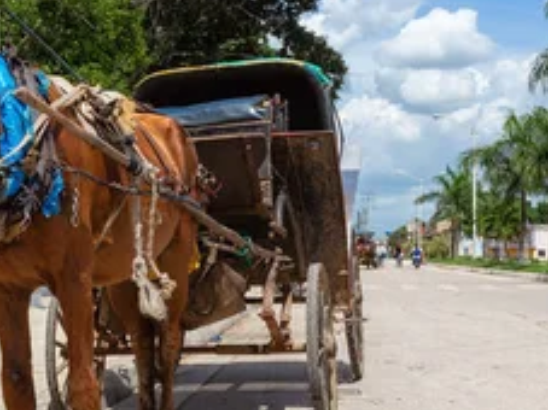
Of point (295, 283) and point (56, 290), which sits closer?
point (56, 290)

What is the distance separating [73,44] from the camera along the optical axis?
54.1 feet

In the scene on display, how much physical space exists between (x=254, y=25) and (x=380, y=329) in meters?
17.5

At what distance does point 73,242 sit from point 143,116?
5.16ft

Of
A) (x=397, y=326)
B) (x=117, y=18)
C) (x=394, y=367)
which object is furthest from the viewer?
(x=117, y=18)

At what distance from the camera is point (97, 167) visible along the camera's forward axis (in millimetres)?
4235

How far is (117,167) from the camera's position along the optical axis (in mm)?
4457

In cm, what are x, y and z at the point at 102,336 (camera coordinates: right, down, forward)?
(-107, 82, 620)

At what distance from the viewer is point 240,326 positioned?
10126mm

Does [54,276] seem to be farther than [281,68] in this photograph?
No

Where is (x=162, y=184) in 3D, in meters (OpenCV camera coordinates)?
(-0.53, -0.10, 4.72)

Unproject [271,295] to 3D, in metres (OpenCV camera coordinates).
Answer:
(-0.02, 0.57, 6.27)

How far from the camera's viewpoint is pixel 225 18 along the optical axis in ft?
94.2

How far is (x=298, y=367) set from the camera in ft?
30.3

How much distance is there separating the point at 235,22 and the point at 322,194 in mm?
22965

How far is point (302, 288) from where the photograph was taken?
718cm

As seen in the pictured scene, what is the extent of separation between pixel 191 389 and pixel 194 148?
2.79 m

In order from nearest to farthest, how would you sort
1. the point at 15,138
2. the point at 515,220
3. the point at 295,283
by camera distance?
the point at 15,138 < the point at 295,283 < the point at 515,220

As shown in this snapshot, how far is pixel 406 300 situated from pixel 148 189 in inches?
642

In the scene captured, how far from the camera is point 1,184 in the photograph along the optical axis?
3.53 metres

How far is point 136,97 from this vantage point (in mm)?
6975

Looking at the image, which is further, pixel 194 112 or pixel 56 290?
pixel 194 112

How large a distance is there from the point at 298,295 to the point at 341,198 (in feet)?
3.46
